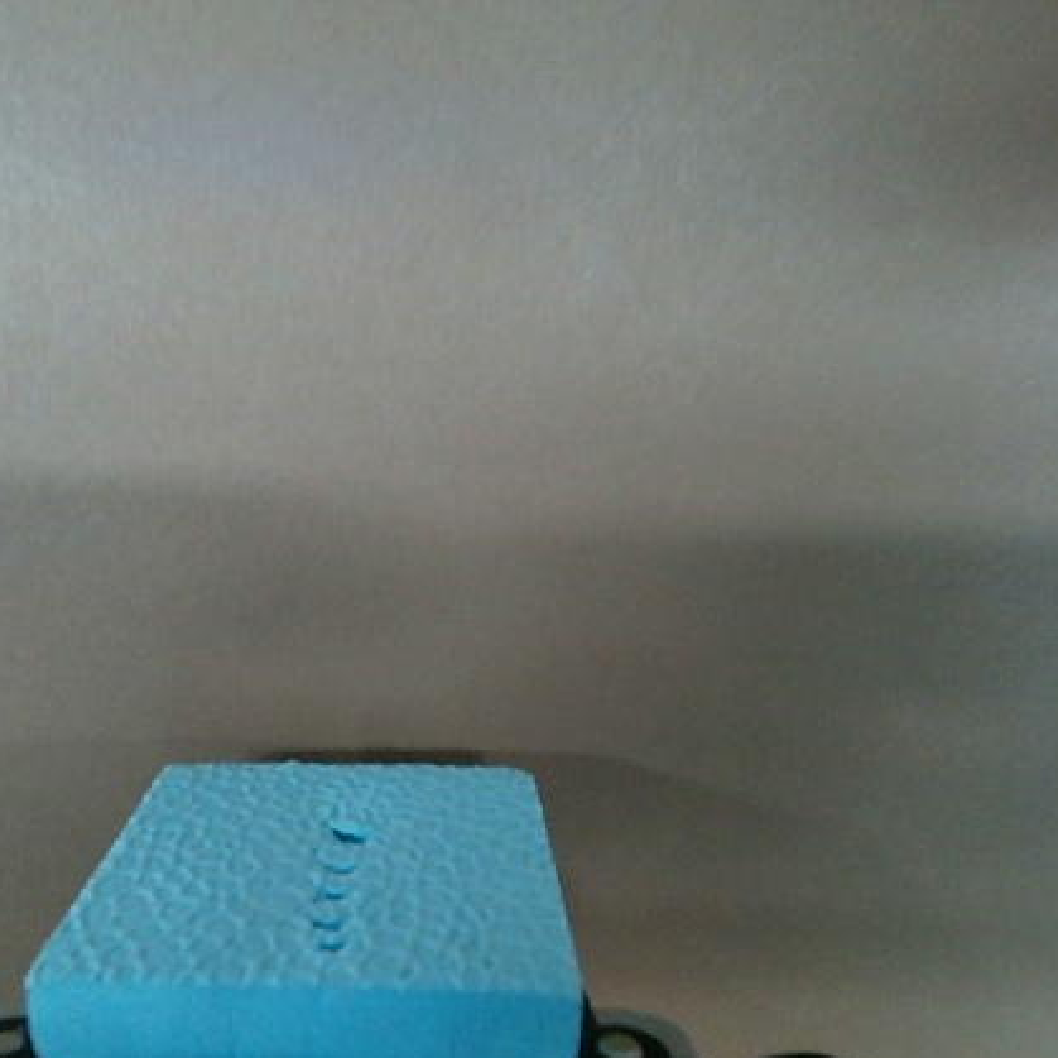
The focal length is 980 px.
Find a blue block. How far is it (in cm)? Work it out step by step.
Position in the image: (289, 920)
Edge pixels: (63, 920), (568, 936)
Span in pixels = √((568 - 63)² + (936 - 920)²) = 505 px
True span ≈ 5.7 cm
Depth = focal length × true span / span in pixels = 980 × 5.7 / 505 = 11.1 cm
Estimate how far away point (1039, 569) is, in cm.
16.9
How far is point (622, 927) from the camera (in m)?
0.18
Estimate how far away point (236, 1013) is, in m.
0.10
